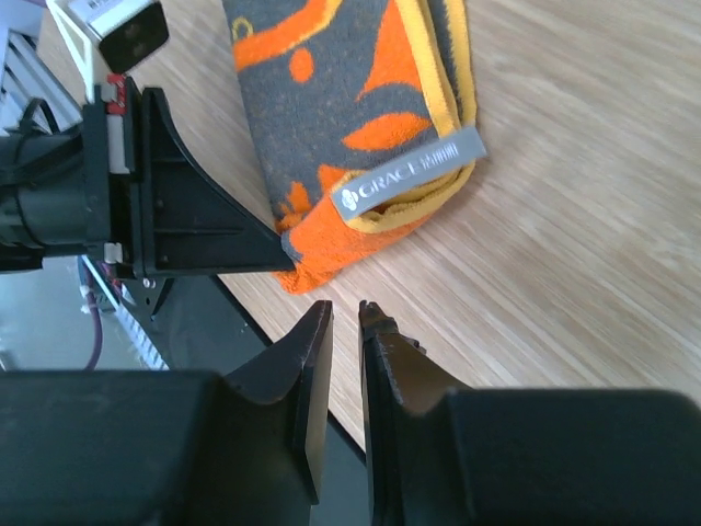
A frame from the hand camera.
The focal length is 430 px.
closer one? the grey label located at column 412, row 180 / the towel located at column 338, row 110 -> The grey label.
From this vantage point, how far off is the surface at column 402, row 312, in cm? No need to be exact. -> ~24 centimeters.
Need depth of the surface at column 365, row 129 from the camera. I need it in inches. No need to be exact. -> ~9 inches.
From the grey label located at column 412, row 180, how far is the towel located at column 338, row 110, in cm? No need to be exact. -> ~9 centimeters.
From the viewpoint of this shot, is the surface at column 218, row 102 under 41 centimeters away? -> Yes.
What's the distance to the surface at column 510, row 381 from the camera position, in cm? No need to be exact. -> ~21 centimeters.
